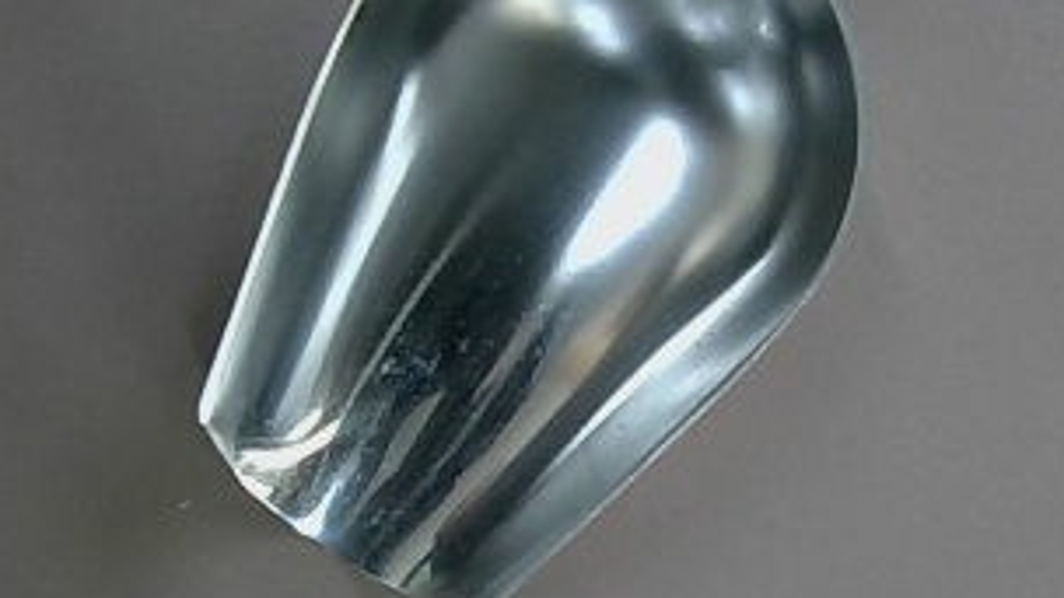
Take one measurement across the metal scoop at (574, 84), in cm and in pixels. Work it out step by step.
Real span ≈ 9.4 cm
Edges: (356, 3), (848, 187)
Span in pixels = √((848 - 356)² + (187 - 3)²) = 525 px
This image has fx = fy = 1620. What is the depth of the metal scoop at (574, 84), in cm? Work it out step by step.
Depth = focal length · real span / span in pixels = 1620 · 9.4 / 525 = 29.0 cm
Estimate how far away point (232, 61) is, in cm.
32.5
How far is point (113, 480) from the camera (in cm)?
33.2
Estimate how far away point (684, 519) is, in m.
0.34
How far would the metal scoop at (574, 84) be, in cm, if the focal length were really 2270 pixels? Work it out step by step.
Depth = focal length · real span / span in pixels = 2270 · 9.4 / 525 = 40.6 cm
